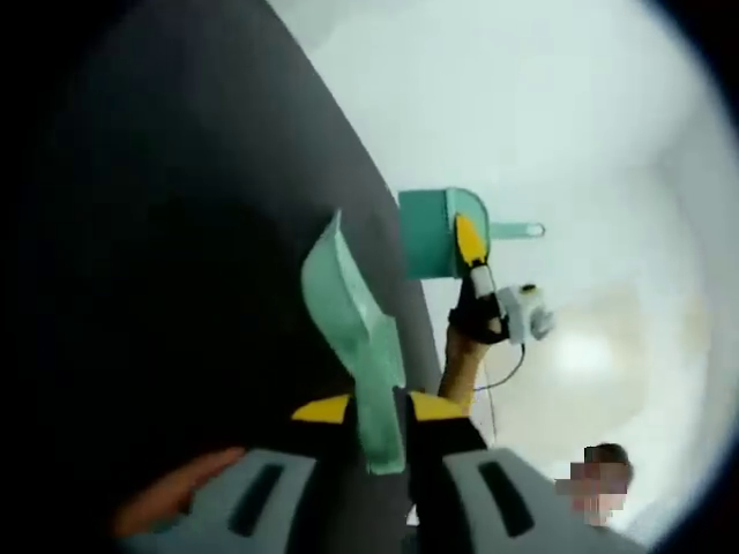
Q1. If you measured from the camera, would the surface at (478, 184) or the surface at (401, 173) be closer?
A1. the surface at (401, 173)

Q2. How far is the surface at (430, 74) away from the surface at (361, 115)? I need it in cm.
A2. 18.3 cm

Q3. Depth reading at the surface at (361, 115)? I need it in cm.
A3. 46.0 cm

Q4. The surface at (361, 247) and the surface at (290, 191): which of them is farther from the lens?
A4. the surface at (361, 247)

